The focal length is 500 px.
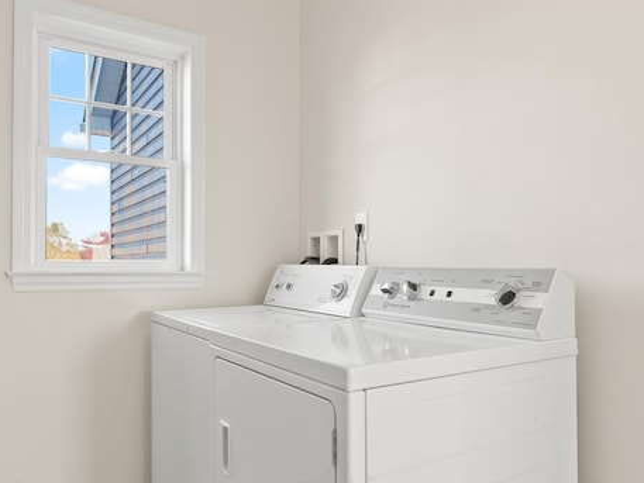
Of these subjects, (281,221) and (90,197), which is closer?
(90,197)

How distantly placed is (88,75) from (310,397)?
6.15 feet

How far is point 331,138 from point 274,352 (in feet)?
4.73

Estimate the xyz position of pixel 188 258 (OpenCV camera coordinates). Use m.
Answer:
(-0.63, 0.08, 2.31)

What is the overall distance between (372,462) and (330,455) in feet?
0.28

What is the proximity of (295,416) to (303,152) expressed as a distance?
176 cm

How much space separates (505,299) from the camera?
1358mm

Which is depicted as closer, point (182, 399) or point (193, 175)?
point (182, 399)

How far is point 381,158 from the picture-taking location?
208cm

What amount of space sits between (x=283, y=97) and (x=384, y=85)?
730mm

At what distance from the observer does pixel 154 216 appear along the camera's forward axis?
7.76 feet

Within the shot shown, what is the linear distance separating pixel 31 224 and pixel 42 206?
0.33ft

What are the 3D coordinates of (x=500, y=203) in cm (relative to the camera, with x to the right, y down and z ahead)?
(56, -12, 159)

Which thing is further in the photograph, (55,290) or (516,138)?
(55,290)

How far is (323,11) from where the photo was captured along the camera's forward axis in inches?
98.1

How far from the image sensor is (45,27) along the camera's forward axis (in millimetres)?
2059

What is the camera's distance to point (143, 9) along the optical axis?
223 centimetres

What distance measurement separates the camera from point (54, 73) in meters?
2.13

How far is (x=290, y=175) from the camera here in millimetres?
2632

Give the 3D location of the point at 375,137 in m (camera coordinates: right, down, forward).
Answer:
(0.22, -0.44, 2.11)

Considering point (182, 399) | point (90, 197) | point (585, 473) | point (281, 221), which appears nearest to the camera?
point (585, 473)

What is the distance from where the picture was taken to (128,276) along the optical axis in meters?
2.12

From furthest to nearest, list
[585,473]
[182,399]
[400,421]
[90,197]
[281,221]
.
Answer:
[281,221] > [90,197] > [182,399] > [585,473] > [400,421]
